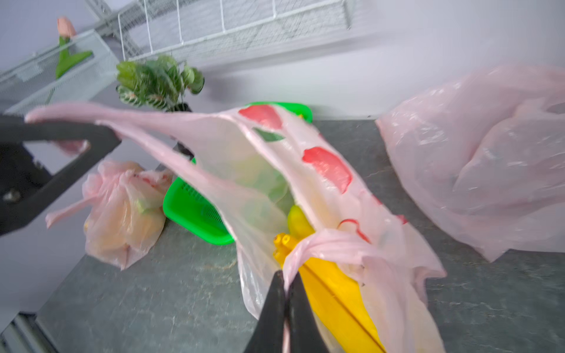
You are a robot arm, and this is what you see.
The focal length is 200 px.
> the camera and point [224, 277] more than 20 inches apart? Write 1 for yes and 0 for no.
0
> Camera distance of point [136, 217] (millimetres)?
Estimated at 448 millimetres.
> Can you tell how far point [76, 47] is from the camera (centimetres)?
About 51.4 centimetres.
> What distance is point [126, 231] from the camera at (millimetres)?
That's 455 millimetres.
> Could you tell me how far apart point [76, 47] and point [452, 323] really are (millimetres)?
949 millimetres
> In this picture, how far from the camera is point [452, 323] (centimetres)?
The depth is 27.1 centimetres.
